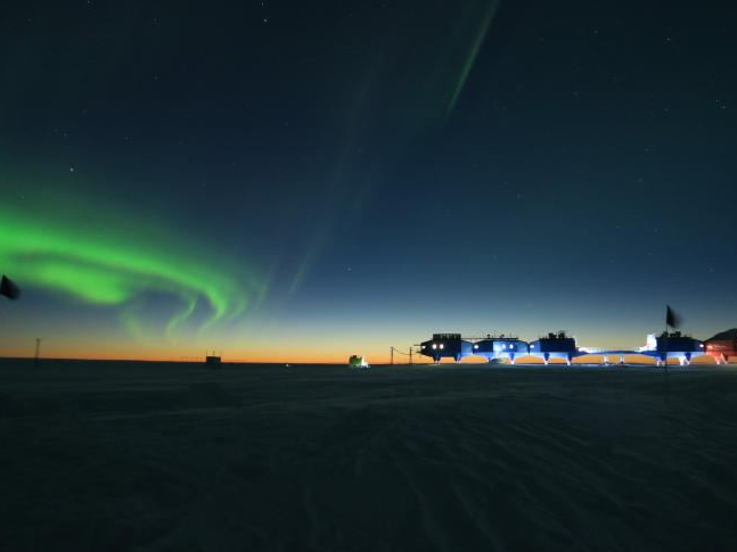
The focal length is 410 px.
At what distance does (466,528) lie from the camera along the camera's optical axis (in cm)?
480

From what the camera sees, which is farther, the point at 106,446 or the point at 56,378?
the point at 56,378

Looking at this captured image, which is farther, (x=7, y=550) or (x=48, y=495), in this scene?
(x=48, y=495)

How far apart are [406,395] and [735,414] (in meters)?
10.5

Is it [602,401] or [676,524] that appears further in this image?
[602,401]

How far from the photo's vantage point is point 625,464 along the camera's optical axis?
680 cm

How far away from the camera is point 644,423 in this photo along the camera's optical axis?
9.61 metres

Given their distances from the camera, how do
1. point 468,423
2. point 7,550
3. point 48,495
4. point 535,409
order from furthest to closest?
point 535,409 > point 468,423 > point 48,495 > point 7,550

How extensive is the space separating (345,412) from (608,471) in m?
6.78

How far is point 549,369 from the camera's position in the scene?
54.6m

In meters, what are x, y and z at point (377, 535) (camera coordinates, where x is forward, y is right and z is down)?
(4.65, 0.11, 2.93)

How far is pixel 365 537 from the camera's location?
4.60m

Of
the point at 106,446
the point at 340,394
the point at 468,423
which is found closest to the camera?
the point at 106,446

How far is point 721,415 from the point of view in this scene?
10.8 m

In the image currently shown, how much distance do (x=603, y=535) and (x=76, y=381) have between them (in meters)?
36.2

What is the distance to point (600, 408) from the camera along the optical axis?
38.1 ft

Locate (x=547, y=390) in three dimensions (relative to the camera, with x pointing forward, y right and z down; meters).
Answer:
(17.32, 7.63, 4.95)

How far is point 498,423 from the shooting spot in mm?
9464

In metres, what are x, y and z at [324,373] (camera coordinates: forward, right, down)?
(50.83, -5.31, 12.12)

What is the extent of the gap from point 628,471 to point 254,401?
12.8 metres

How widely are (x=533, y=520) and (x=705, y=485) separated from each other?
128 inches

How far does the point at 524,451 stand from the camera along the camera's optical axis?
7.44m

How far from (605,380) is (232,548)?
27.7 m
